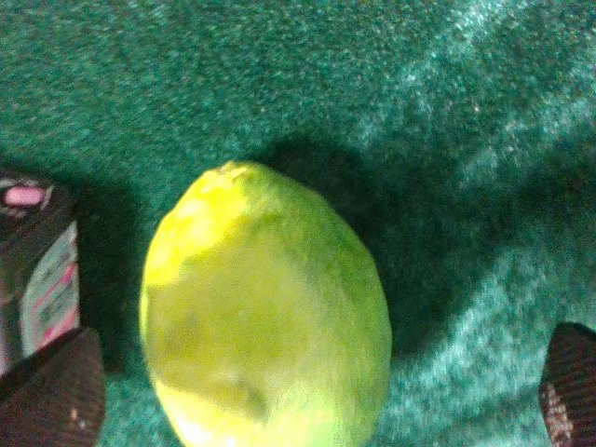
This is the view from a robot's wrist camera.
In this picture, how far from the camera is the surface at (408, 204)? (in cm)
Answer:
~15.8 centimeters.
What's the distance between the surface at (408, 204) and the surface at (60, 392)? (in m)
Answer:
~0.099 meters.
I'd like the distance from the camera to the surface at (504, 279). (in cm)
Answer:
~16.7 centimeters.
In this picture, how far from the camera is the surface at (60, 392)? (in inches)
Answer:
~4.1 inches.
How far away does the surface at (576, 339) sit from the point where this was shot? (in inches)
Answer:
~4.4 inches.
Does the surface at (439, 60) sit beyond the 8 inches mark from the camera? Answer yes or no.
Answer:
No.
